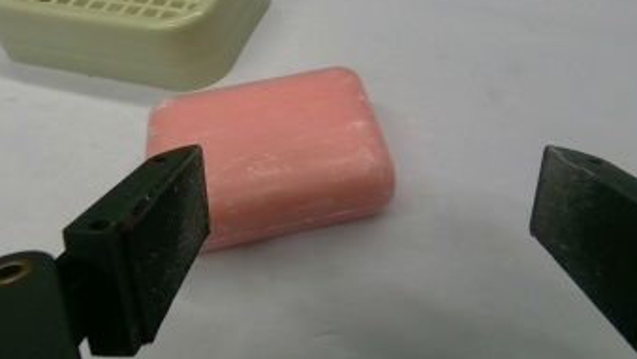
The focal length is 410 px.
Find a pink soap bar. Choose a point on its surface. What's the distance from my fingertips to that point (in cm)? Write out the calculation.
Where the fingertips would meet: pixel (367, 175), depth ≈ 11.2 cm
Pink soap bar: pixel (299, 168), depth ≈ 12.2 cm
Ahead = object depth - fingertip depth = 12.2 - 11.2 = 1.0 cm
Right of the fingertips ≈ -1.9 cm
Down from the fingertips ≈ -0.2 cm
Straight-line distance = sqrt(ahead^2 + right^2 + down^2) = sqrt(1.0^2 + (-1.9)^2 + (-0.2)^2) = 2.2 cm
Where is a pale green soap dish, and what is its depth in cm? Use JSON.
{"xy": [130, 4], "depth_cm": 19.5}
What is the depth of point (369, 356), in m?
0.12
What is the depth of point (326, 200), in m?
0.12
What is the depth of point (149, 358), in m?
0.12
